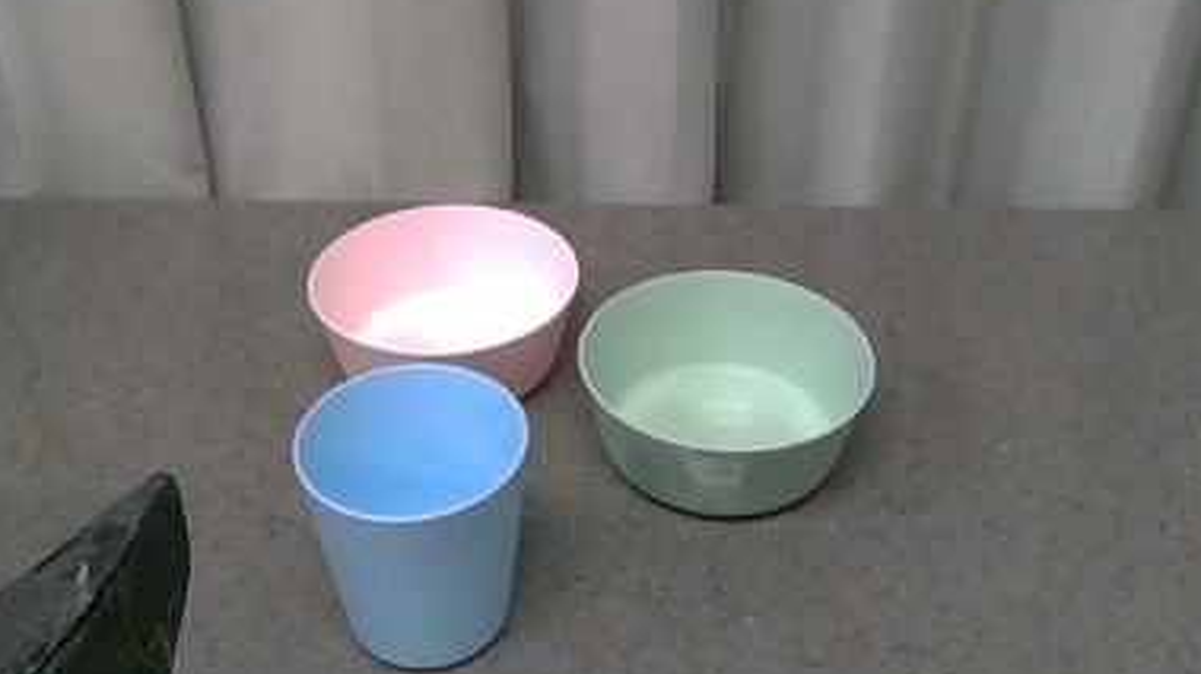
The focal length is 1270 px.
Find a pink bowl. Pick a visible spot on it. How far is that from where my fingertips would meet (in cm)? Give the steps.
Where the fingertips would meet: pixel (676, 509), depth ≈ 10.0 cm
Pink bowl: pixel (465, 287), depth ≈ 61.6 cm
Forward = object depth − fingertip depth = 61.6 − 10.0 = 51.6 cm
Right of the fingertips ≈ -6.2 cm
Down from the fingertips ≈ 0.8 cm
Straight-line distance = √(forward² + right² + down²) = √(51.6² + (-6.2)² + 0.8²) = 52.0 cm
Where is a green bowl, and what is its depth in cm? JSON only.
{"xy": [726, 383], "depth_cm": 56.0}
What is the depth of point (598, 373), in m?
0.526
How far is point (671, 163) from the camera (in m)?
0.703
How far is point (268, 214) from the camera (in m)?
0.700
